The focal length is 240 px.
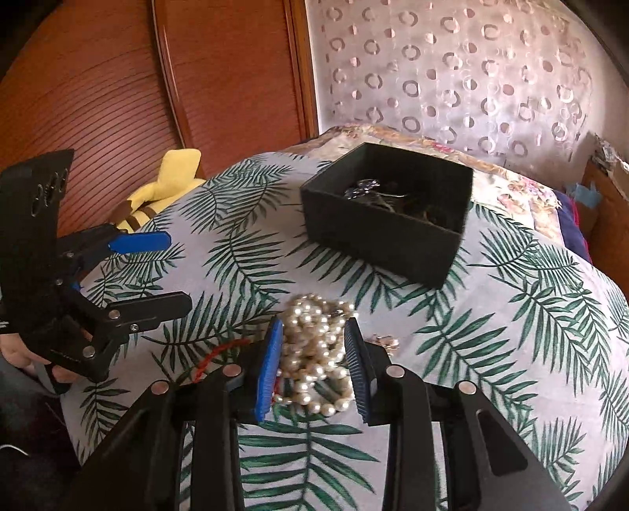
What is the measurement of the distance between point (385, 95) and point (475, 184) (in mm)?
1295

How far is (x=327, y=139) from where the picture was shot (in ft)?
3.573

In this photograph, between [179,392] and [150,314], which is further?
[150,314]

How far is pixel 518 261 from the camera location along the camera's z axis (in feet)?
0.577

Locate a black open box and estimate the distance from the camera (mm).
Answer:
(387,218), 154 mm

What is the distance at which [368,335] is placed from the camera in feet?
0.508

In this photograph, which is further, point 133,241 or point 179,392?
point 133,241

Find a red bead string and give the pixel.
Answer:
(206,361)

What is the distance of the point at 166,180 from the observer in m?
0.504

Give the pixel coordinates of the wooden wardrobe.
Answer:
(157, 79)

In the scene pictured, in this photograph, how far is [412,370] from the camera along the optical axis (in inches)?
5.23

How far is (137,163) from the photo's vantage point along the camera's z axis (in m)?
0.615

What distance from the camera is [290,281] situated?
0.639 feet

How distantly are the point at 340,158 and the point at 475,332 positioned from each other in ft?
0.628

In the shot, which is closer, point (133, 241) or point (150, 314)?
point (150, 314)

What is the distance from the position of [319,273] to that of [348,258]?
0.029m

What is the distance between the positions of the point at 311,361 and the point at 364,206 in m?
0.105

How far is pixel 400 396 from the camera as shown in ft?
0.212

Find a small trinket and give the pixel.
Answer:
(383, 342)

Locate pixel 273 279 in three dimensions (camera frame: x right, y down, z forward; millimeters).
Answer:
(-33, 12, 198)

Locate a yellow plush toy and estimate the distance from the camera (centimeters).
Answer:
(165, 185), 50.8 centimeters

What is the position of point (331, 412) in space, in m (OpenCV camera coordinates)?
(0.010, 0.083, 0.119)
